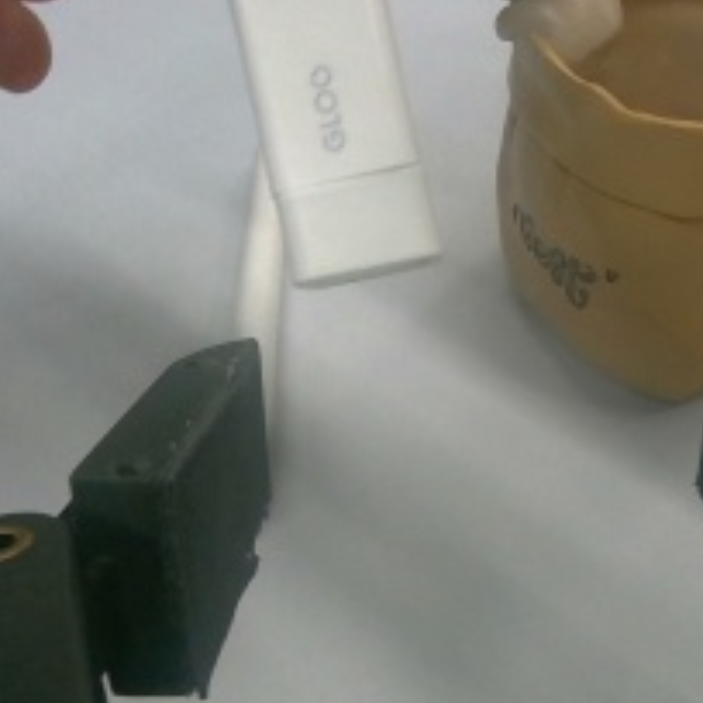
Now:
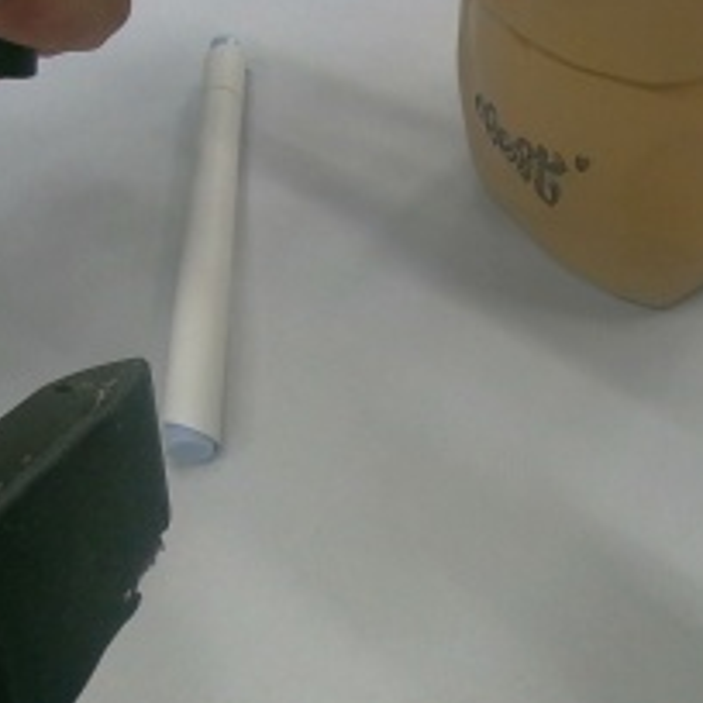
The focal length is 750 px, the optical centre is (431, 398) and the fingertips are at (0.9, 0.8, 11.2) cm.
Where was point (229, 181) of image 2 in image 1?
[275, 270]
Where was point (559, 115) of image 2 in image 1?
[594, 234]
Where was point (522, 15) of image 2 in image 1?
[564, 148]
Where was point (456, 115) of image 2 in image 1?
[492, 216]
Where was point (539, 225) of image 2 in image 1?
[567, 324]
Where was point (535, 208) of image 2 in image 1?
[564, 309]
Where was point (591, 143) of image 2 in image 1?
[621, 260]
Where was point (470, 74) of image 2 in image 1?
[509, 187]
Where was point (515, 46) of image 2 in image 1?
[555, 173]
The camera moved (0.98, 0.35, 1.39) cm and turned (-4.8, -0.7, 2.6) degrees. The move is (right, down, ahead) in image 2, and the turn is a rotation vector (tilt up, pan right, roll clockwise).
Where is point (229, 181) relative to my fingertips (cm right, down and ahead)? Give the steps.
In image 1: (275, 270)
Lens distortion: small
Corrected for the turn = (275, 270) rotated by (4.8, 0.7, -2.6) degrees = (275, 212)
Disparity in x = 275 - 229 = 46 px
Pixels from centre = 275 - 431 = -156 px
Depth = (focal length * move right - pixels from centre * move ahead) / disparity = (750 * 0.98 - (-156) * 1.39) / 46 = (735 - (-216.84)) / 46 = 951.84 / 46 = 20.7 cm
Right of the camera = (x - centre x) * depth / focal length = (229 - 431) * 20.7 / 750 = -5.6 cm
Down from the camera = (y - centre y) * depth / focal length = (181 - 398) * 20.7 / 750 = -6.0 cm
Offset = (right, down, depth) - fingertips = (-5.6, -6.0, 20.7) - (0.9, 0.8, 11.2) = (-6.5, -6.8, 9.5) cm
Between the fingers? no
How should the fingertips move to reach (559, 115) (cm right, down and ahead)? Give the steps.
In image 1: (594, 234)
Lens distortion: small
Corrected for the turn = (594, 234) rotated by (4.8, 0.7, -2.6) degrees = (598, 159)
Disparity in y = 159 - 115 = 44 px
Pixels from centre = 159 - 398 = -239 px
Depth = (focal length * move down - pixels from centre * move ahead) / disparity = (750 * 0.35 - (-239) * 1.39) / 44 = (262.5 - (-332.21)) / 44 = 594.71 / 44 = 13.5 cm
Right of the camera = (x - centre x) * depth / focal length = (559 - 431) * 13.5 / 750 = 2.3 cm
Down from the camera = (y - centre y) * depth / focal length = (115 - 398) * 13.5 / 750 = -5.1 cm
Offset = (right, down, depth) - fingertips = (2.3, -5.1, 13.5) - (0.9, 0.8, 11.2) = (1.4, -5.9, 2.3) cm
Between the fingers? no
